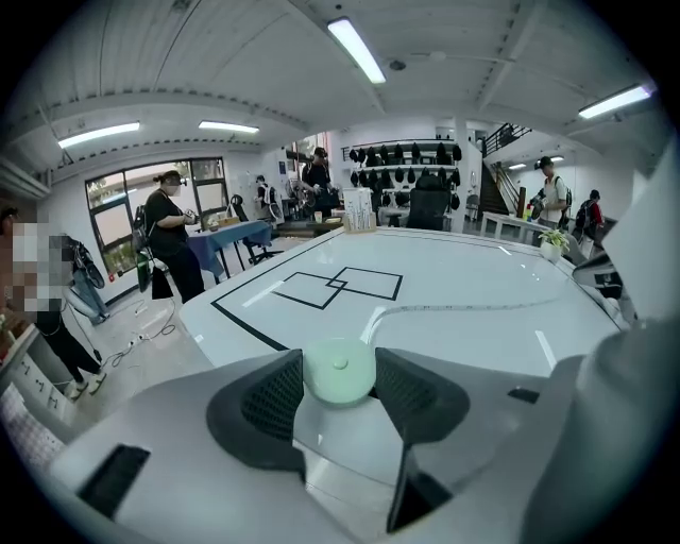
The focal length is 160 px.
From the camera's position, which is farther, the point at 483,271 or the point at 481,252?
the point at 481,252

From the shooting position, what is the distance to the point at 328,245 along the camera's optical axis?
0.40 meters

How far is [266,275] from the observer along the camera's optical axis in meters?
0.27

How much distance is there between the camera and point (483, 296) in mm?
167

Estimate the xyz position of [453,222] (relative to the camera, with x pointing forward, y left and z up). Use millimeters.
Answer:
(2657, -2240, 963)

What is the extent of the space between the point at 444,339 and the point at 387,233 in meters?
0.41

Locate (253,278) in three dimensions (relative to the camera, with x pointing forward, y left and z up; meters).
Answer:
(0.260, 0.146, -0.012)

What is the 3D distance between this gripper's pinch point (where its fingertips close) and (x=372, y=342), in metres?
0.03

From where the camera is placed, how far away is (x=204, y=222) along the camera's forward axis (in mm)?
3377

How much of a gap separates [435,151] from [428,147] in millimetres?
176

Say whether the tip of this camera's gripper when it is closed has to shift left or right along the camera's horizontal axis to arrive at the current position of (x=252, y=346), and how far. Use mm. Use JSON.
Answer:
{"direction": "left", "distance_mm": 88}

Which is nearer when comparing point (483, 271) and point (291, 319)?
point (291, 319)

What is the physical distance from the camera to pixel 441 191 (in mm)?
1519

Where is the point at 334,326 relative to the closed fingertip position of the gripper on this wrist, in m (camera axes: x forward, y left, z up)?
(0.044, 0.012, -0.001)

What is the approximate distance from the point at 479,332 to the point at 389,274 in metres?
0.14

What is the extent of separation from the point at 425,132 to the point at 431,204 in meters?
7.92

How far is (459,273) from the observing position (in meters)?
0.23

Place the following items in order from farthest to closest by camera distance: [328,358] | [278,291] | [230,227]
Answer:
[230,227] → [278,291] → [328,358]

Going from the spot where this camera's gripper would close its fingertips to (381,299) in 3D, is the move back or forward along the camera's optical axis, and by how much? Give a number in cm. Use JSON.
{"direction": "forward", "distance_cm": 7.9}

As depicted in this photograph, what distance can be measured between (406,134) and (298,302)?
31.259 feet

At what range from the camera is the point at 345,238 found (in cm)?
45.0

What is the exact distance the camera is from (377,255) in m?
0.32

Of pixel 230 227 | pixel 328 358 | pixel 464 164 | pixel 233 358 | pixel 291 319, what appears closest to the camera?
pixel 328 358

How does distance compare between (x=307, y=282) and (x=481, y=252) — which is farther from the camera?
(x=481, y=252)

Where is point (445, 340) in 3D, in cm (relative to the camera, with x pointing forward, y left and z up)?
(12.3, -9.8, -6.2)

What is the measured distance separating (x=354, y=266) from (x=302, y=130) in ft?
14.98

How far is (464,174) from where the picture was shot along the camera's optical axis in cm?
217.3
